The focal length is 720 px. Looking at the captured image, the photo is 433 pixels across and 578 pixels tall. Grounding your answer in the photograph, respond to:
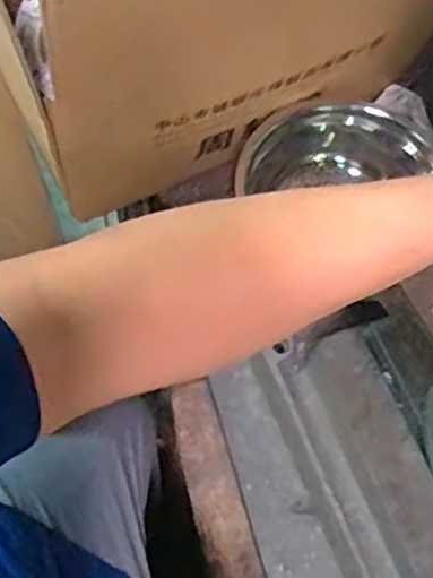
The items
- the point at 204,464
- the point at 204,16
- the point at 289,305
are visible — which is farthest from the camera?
the point at 204,464

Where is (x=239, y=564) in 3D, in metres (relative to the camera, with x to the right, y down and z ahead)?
(0.029, 0.368, 0.990)

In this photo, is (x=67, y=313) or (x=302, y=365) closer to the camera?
(x=67, y=313)

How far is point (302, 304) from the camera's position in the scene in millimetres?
354

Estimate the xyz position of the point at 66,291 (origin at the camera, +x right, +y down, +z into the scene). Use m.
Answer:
(-0.065, 0.001, 0.308)

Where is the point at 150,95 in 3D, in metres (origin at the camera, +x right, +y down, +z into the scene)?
(-0.058, -0.171, 0.621)

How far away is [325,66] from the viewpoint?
71.4cm

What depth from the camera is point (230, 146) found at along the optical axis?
776 mm

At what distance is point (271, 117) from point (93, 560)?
0.468 meters

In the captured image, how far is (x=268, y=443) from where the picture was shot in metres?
0.688

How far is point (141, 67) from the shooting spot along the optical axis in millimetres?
583

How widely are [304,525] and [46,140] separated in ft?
1.399

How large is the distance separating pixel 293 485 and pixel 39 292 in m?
0.441

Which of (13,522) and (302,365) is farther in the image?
(302,365)

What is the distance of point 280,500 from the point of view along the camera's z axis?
675 mm

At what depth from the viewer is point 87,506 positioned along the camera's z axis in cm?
63.8

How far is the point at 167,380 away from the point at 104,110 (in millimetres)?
342

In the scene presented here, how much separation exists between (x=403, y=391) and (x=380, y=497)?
9.5 centimetres

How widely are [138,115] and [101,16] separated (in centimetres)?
13.5

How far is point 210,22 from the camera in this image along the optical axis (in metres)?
0.563

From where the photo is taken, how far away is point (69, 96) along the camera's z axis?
0.597 metres

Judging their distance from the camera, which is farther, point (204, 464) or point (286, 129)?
point (204, 464)

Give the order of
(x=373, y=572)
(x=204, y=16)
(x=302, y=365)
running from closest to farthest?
(x=204, y=16)
(x=373, y=572)
(x=302, y=365)
